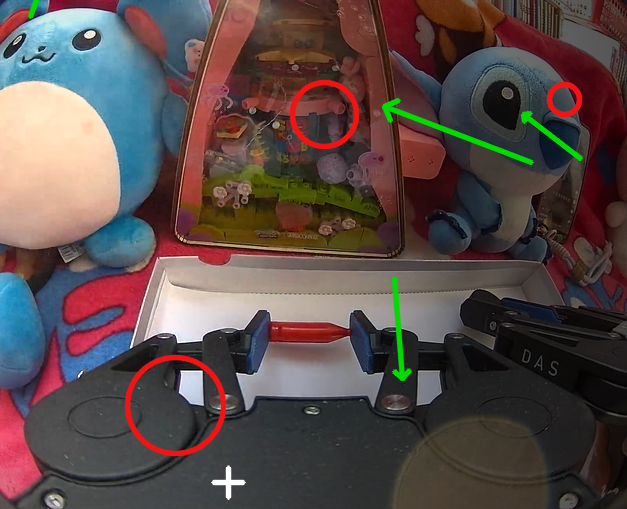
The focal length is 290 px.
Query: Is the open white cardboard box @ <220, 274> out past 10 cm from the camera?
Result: Yes
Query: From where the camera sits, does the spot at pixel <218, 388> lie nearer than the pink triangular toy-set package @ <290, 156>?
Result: Yes
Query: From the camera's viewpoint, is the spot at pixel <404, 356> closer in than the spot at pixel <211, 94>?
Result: Yes
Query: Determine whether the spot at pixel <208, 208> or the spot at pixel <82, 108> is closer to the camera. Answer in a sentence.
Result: That would be the spot at pixel <82, 108>.
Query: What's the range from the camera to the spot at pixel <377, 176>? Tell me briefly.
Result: Looks like 18.3 cm.
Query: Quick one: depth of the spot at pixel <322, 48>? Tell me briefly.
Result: Estimated at 13.4 cm.
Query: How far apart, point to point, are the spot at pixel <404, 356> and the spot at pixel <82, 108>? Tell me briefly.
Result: About 19.0 cm, straight-line.
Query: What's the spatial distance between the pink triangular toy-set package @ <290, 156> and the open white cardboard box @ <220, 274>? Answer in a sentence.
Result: It comes to 8.8 cm.
